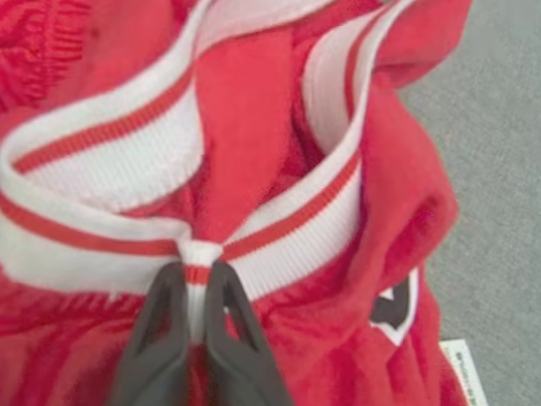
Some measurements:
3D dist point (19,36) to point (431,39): 13.7 centimeters.
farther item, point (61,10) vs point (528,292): Point (528,292).
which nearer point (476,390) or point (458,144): Point (476,390).
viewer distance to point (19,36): 16.2 centimeters.
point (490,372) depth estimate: 19.3 centimeters.
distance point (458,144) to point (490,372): 9.7 centimeters.
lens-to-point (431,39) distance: 17.4 centimeters.
